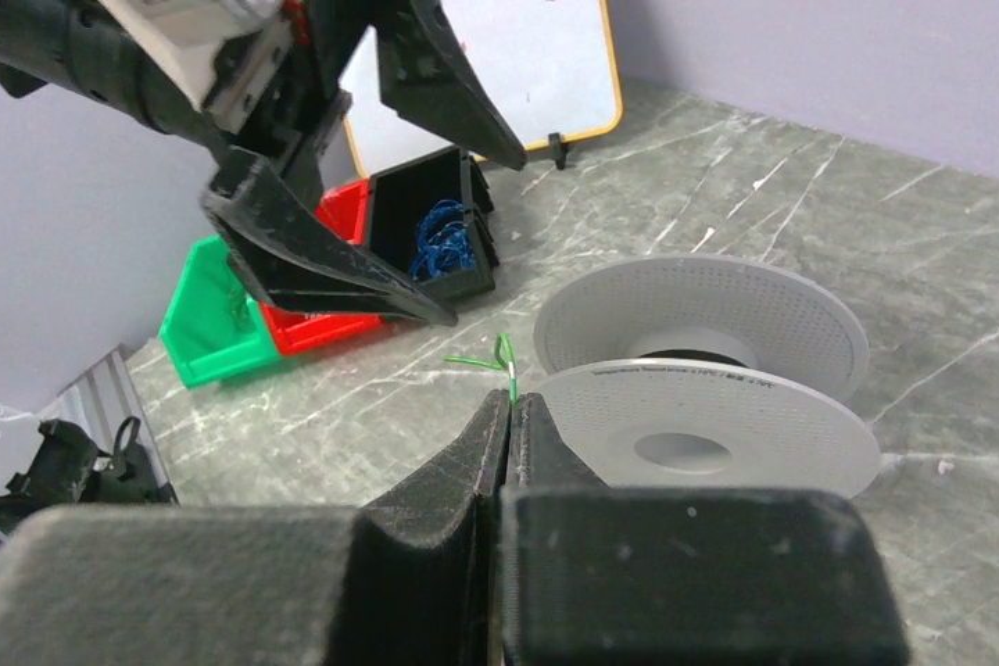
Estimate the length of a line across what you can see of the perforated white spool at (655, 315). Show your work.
Real size ≈ 17.5 cm
Opposite edges: (542, 305), (864, 335)
Apparent size = √((864 − 542)² + (335 − 305)²) = 323 px
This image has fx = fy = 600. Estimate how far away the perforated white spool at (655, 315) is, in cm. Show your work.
Distance from the camera = focal length × real size / apparent size = 600 × 17.5 / 323 = 32.5 cm
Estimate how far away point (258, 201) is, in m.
0.180
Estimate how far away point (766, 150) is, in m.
0.607
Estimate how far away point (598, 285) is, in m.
0.330
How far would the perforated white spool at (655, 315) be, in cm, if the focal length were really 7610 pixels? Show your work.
Distance from the camera = focal length × real size / apparent size = 7610 × 17.5 / 323 = 412.3 cm
